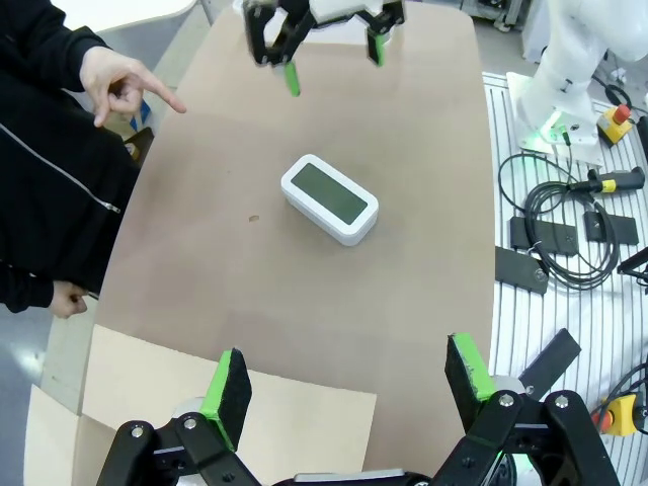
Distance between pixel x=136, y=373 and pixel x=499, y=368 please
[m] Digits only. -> 0.567
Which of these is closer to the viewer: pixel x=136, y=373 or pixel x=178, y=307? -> pixel x=136, y=373
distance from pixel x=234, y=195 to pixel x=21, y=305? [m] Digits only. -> 0.462
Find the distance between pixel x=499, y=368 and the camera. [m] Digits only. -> 0.568
